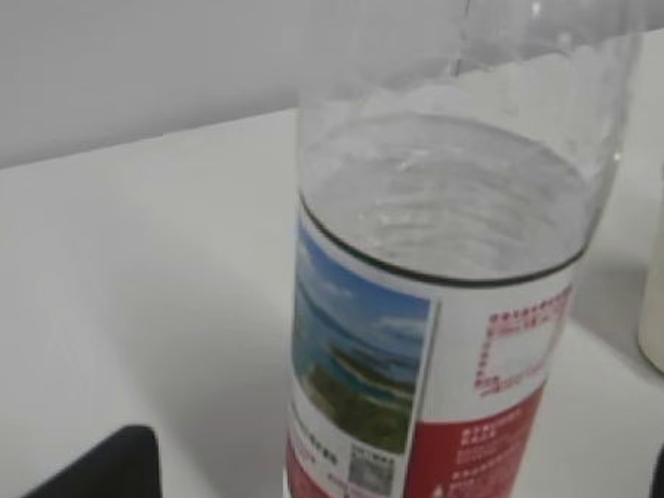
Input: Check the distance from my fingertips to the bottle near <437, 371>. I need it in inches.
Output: 0.8
